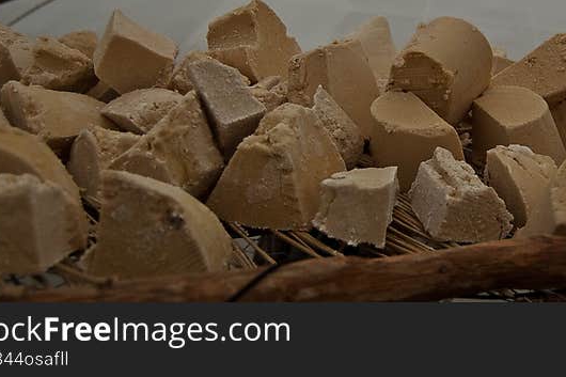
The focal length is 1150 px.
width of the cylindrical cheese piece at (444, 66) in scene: 71 millimeters
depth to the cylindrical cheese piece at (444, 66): 909 millimeters
